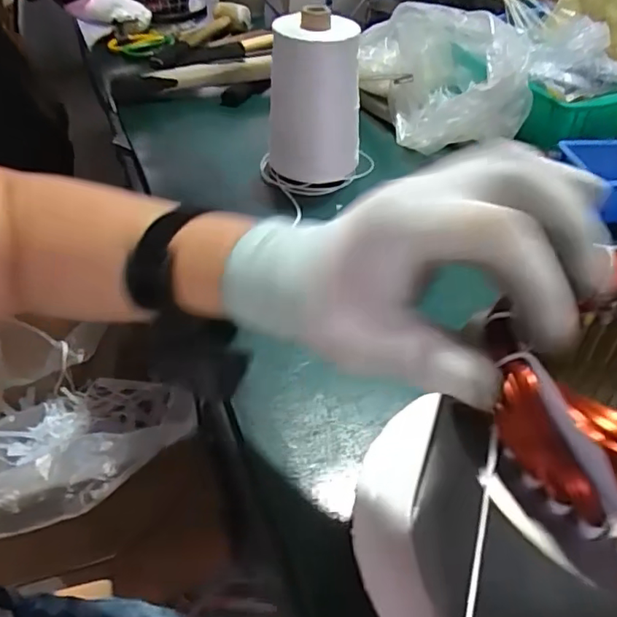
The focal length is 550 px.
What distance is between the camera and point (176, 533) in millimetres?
744

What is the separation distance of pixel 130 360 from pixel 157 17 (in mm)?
652

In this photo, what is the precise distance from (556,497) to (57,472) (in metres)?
0.631

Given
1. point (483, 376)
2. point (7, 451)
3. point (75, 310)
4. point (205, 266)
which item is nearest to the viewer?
point (483, 376)

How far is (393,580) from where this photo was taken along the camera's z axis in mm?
293

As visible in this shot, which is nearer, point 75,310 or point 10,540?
point 75,310

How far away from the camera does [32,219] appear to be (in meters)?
0.325

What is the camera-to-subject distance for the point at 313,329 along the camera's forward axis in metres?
0.229

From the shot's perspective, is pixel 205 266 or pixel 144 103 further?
pixel 144 103

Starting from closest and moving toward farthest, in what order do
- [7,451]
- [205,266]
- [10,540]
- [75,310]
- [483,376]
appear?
[483,376] → [205,266] → [75,310] → [10,540] → [7,451]

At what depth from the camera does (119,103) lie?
30.60 inches

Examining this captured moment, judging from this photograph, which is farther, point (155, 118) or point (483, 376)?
point (155, 118)

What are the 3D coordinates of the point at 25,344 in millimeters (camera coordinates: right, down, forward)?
(-441, 52, 904)

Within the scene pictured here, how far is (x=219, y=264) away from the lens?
0.280 meters

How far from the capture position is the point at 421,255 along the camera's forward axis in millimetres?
197

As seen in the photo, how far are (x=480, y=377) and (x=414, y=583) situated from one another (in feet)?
0.543

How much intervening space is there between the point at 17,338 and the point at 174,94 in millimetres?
457

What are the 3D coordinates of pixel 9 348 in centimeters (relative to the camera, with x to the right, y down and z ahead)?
(-46.9, 5.8, 91.0)

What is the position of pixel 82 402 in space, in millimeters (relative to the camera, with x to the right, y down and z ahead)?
(-379, 154, 975)

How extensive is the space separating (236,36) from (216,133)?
0.278 metres

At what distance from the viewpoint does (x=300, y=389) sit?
1.316 feet

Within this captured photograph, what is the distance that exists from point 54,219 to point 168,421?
426mm

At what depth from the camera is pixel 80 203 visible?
0.332m
